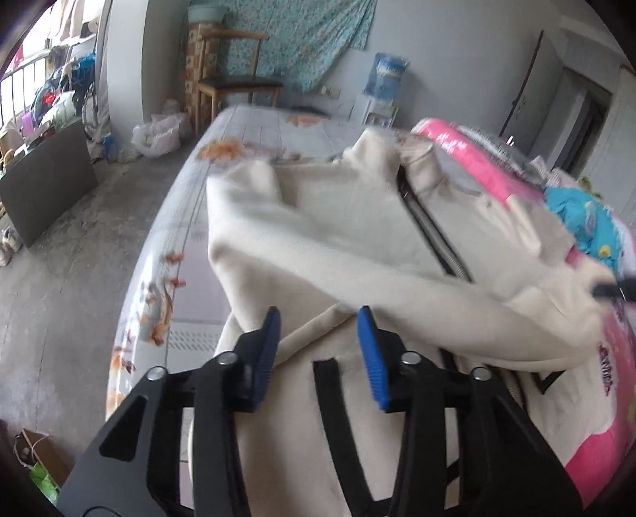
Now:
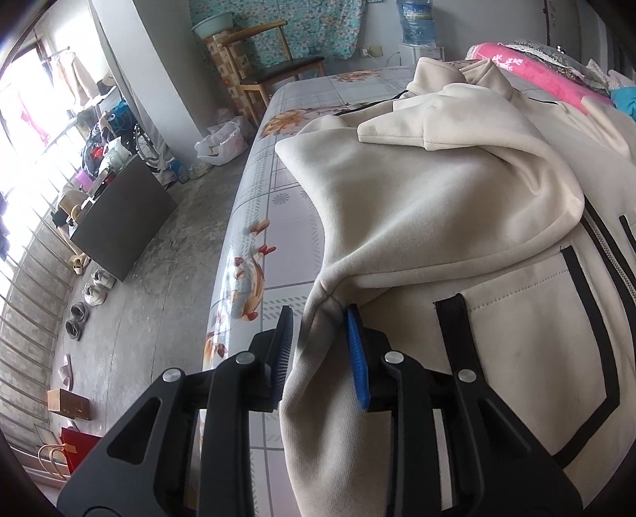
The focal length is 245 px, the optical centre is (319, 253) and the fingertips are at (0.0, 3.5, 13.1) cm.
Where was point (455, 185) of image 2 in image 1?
[352, 266]
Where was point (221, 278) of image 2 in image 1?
[132, 296]
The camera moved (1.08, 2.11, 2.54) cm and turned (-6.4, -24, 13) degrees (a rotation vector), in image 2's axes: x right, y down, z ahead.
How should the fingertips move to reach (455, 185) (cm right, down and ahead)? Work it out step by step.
Match in image 1: (352, 266)
Lens distortion: too large to triangulate
Depth ≈ 14.0 cm
Right of the camera ≈ 9.0 cm
Down from the camera ≈ -4.5 cm
From the fingertips = (right, down, depth) - fingertips = (9.0, -4.5, 14.0) - (0.0, 3.5, 13.1) = (9.0, -8.0, 0.9) cm
Between the fingers? no
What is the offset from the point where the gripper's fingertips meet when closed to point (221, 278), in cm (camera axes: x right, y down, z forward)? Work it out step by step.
Match in image 1: (132, 296)
Lens distortion: too large to triangulate
Depth ≈ 17.9 cm
Right of the camera ≈ -7.7 cm
Down from the camera ≈ 1.9 cm
From the fingertips = (right, down, depth) - fingertips = (-7.7, 1.9, 17.9) - (0.0, 3.5, 13.1) = (-7.7, -1.6, 4.8) cm
Between the fingers? no
